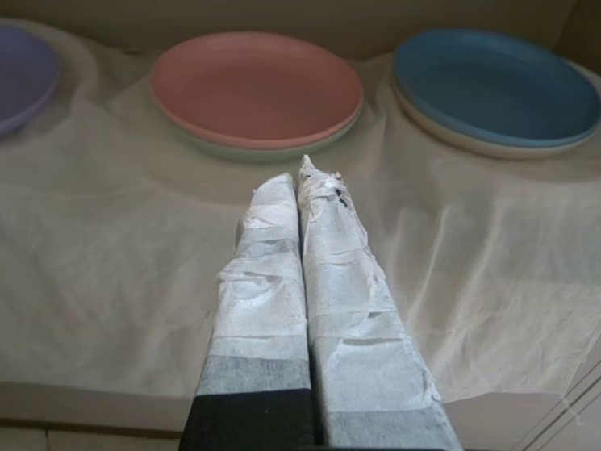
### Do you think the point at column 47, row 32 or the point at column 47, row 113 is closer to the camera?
The point at column 47, row 113.

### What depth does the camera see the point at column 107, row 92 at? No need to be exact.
482 mm.

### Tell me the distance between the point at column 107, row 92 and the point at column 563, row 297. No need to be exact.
466 mm.

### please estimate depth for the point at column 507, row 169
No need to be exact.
453 mm.

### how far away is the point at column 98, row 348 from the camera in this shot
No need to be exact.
511 mm.

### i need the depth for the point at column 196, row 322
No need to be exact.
462 mm.

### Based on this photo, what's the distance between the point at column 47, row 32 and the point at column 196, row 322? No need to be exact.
350 mm.

